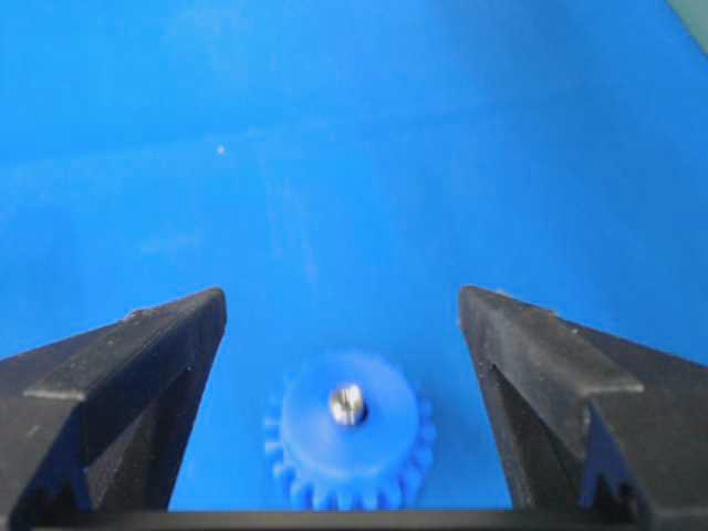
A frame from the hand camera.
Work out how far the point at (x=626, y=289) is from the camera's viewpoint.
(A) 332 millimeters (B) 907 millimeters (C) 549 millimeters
(A) 332 millimeters
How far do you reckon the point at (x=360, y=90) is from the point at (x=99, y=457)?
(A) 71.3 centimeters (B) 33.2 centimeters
(B) 33.2 centimeters
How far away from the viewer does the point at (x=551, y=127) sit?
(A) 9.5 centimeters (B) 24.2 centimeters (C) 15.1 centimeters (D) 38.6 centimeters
(D) 38.6 centimeters
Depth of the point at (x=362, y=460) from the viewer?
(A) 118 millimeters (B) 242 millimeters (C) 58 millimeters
(B) 242 millimeters
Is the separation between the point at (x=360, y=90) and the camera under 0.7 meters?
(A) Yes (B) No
(A) Yes
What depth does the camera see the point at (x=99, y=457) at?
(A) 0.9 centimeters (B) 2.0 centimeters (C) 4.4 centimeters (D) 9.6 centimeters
(D) 9.6 centimeters
